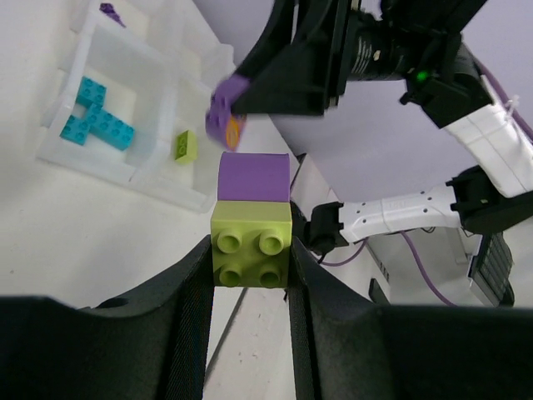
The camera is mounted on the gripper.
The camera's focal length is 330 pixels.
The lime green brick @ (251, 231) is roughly three centimetres across.
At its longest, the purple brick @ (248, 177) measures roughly three centimetres.
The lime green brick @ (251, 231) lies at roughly twelve centimetres from the camera.
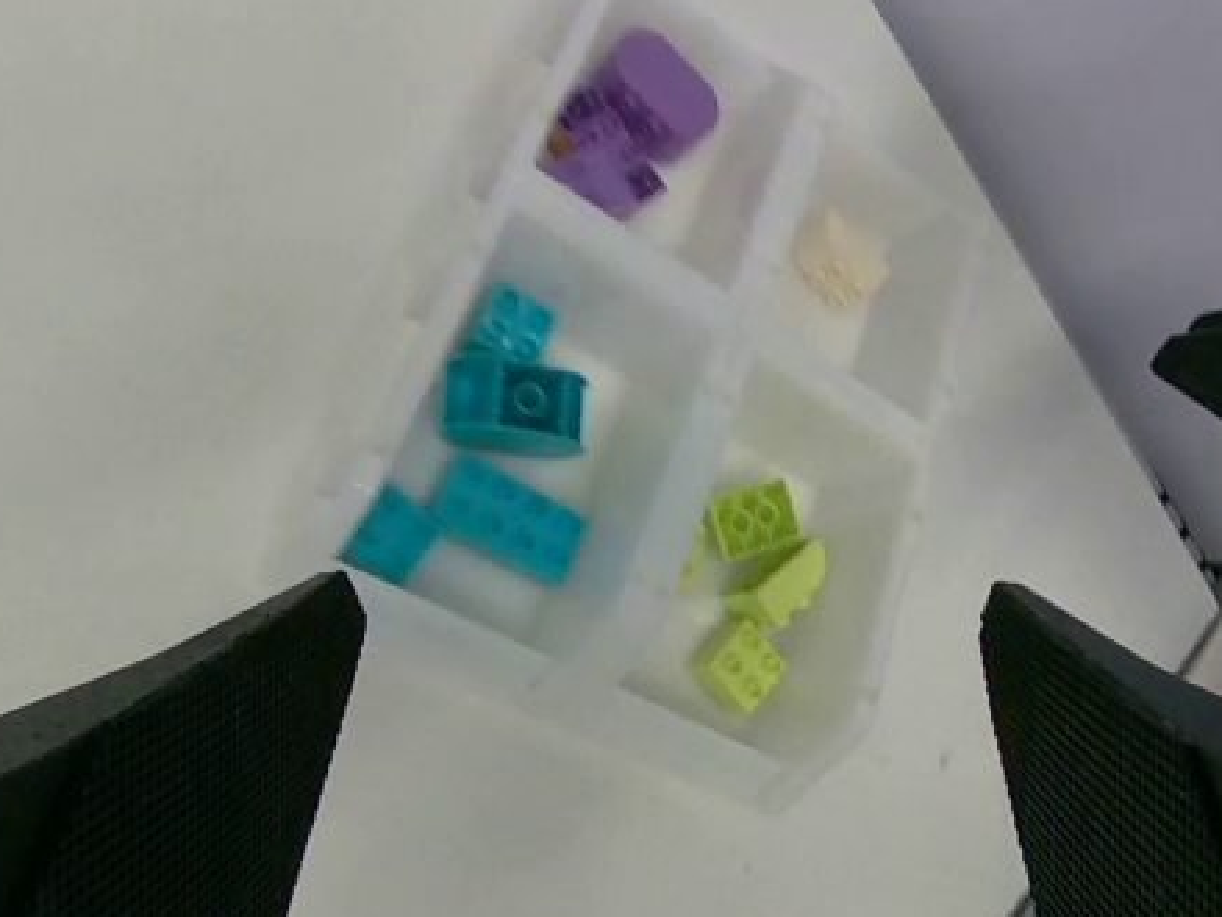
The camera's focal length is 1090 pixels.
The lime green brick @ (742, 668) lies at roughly fifty-one centimetres from the camera.
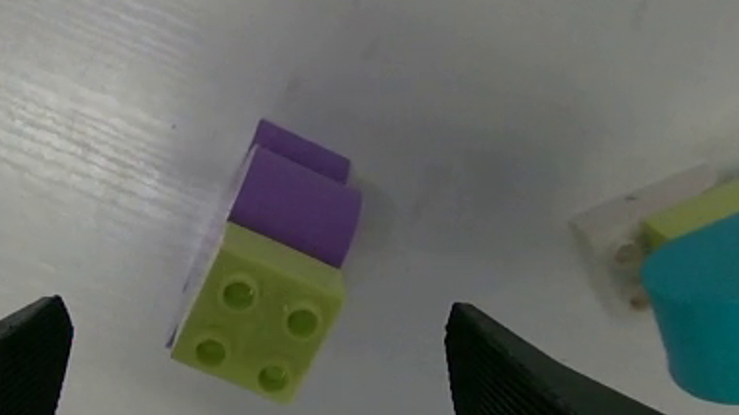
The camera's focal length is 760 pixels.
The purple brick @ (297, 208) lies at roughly nineteen centimetres from the camera.
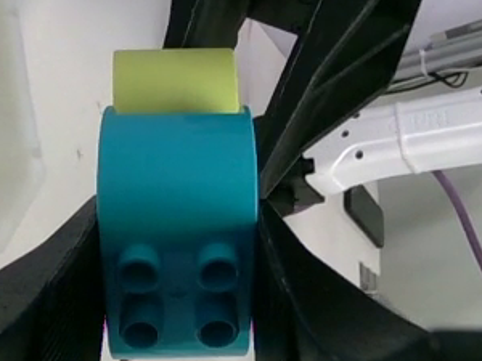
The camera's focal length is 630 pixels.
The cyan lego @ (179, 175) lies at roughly twelve centimetres from the camera.
